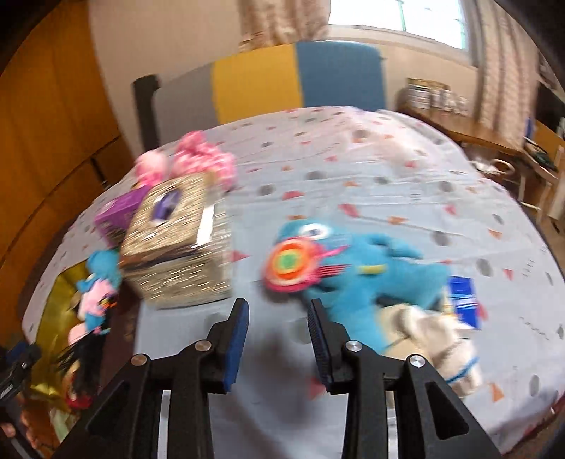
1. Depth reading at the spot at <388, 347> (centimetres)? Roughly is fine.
16
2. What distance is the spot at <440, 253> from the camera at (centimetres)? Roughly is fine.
25
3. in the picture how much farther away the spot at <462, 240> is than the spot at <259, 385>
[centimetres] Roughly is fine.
7
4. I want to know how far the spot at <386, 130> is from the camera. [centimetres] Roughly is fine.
46
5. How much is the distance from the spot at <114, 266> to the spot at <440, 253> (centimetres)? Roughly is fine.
50
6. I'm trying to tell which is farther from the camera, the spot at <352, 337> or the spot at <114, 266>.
spot at <114, 266>
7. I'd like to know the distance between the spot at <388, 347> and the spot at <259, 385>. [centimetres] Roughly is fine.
13
